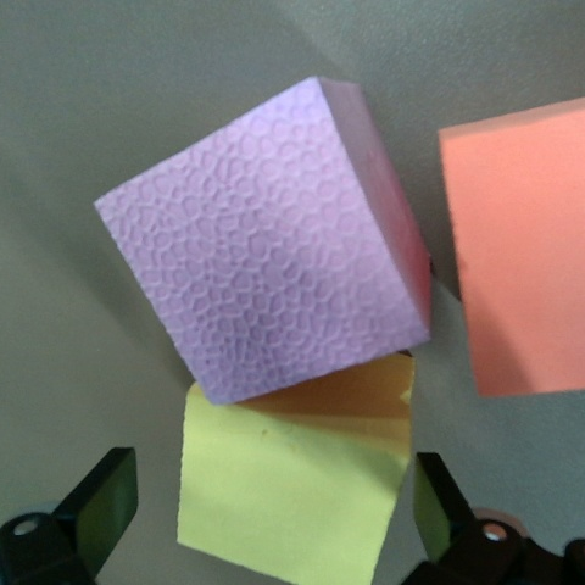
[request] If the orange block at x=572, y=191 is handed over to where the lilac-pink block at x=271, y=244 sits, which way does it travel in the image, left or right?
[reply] Left
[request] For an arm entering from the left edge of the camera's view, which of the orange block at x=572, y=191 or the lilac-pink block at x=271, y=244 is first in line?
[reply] The lilac-pink block
